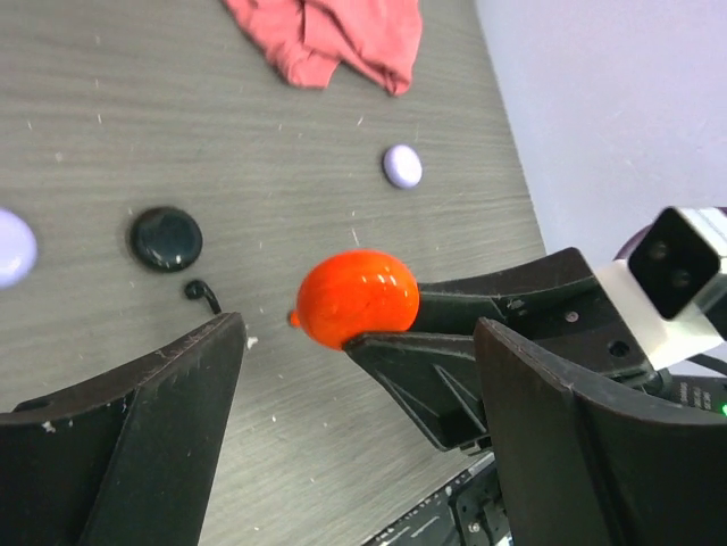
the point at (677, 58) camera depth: 56.7 centimetres
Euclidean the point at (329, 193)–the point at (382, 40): 20.8 centimetres
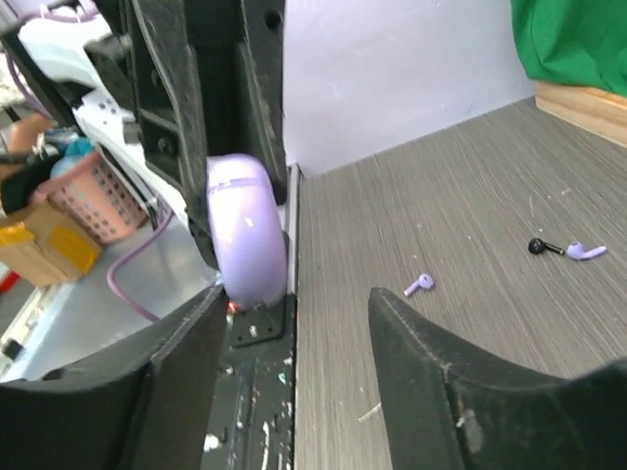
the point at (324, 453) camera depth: 36.5 centimetres
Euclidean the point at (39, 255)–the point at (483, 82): 83.1 centimetres
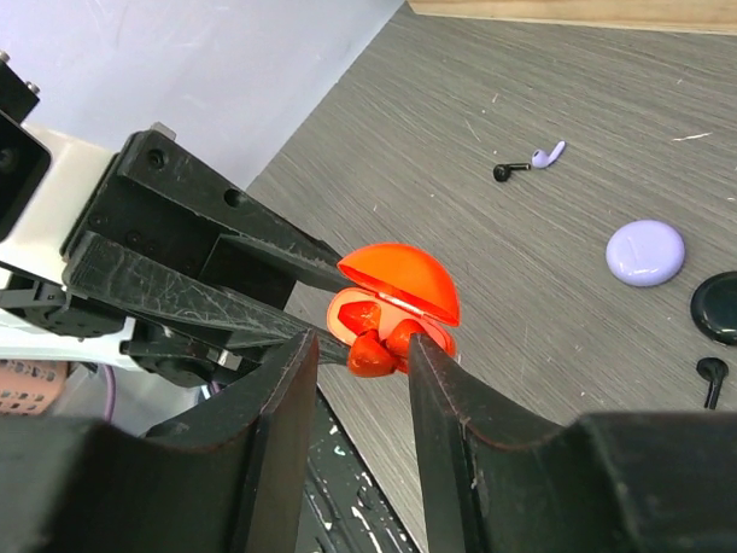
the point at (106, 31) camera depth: 54.7 centimetres
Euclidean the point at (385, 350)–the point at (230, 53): 59.0 centimetres
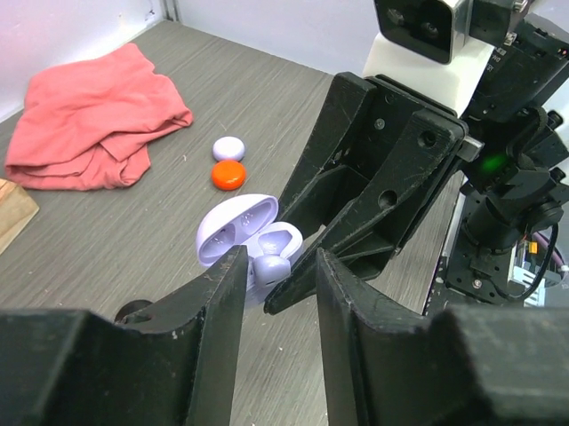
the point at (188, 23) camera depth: 81.5 centimetres
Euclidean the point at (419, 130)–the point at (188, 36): 73.2 centimetres
